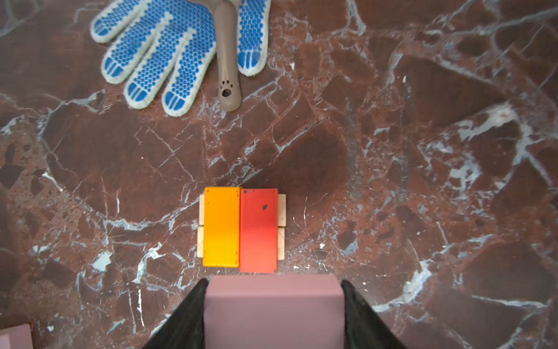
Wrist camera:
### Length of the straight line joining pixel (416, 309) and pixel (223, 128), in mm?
228mm.

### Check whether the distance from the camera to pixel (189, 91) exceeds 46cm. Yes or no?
No.

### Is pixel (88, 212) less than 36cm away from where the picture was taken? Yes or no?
Yes.

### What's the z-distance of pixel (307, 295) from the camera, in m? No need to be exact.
0.09m.

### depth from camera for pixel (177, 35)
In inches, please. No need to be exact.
7in.

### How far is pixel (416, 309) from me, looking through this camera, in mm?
170mm.

